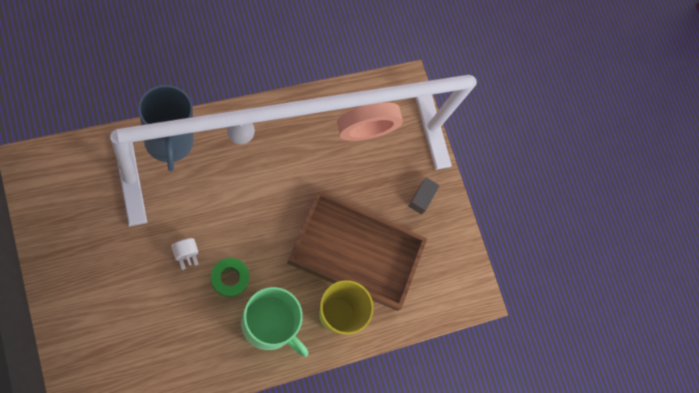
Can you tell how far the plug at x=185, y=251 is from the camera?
1.26 metres from the camera.
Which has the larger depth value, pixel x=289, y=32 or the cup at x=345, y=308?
Probably pixel x=289, y=32.
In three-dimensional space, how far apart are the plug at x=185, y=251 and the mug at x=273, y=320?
It comes to 0.19 metres.
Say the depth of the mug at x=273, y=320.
It's 1.29 metres away.
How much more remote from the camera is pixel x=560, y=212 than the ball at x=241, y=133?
About 1.09 metres.
